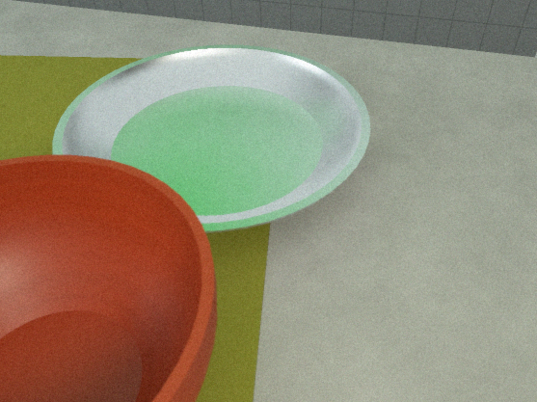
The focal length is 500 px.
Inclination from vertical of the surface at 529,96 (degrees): 90
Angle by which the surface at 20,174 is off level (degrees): 89
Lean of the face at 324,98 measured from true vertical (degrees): 56
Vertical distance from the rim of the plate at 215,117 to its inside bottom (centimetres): 1.7
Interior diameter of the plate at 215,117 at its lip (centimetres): 16.6
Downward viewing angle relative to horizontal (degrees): 44
